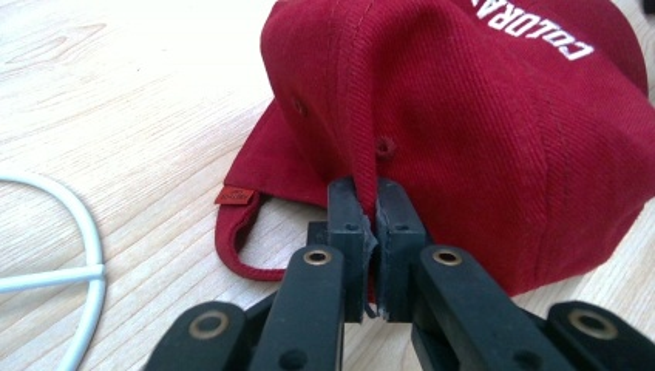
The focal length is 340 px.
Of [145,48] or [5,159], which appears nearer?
[5,159]

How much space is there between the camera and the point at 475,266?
0.067 m

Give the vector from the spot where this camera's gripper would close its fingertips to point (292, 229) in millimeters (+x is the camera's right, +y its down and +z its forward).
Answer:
(-26, 13, 41)

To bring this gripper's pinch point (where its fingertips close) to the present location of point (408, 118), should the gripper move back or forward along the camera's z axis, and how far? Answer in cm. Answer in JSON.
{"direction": "back", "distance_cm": 2.0}

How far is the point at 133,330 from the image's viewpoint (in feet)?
0.428

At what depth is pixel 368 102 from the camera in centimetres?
8.8

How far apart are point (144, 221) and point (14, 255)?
5.3 cm

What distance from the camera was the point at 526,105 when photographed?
8.8 cm

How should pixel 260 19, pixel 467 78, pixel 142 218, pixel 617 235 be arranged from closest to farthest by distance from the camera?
pixel 467 78, pixel 617 235, pixel 142 218, pixel 260 19

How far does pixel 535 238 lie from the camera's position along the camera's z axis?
0.104 m

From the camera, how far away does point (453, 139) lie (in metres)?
0.089

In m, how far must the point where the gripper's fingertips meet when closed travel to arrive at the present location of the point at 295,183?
0.054

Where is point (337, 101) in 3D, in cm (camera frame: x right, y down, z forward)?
(0.3, -2.3, 9.2)

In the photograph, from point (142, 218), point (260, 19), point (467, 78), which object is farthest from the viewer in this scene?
point (260, 19)

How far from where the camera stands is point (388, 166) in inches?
4.09

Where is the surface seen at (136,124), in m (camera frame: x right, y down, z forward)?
(-0.105, -0.034, 0.183)

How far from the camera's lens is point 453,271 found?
66mm

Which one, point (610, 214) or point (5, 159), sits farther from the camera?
point (5, 159)

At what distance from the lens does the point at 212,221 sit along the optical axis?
156mm

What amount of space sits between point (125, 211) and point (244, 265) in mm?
65

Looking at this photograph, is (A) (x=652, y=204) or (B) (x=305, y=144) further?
(A) (x=652, y=204)

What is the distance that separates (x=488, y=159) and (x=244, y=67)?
171 millimetres

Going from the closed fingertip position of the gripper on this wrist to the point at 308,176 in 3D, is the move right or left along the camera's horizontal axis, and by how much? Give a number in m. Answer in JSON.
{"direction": "left", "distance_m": 0.019}

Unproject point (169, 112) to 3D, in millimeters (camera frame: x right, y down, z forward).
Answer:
(-90, -42, 189)

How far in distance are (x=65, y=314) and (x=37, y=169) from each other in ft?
0.261

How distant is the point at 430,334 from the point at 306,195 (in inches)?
3.68

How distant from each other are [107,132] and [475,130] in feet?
0.602
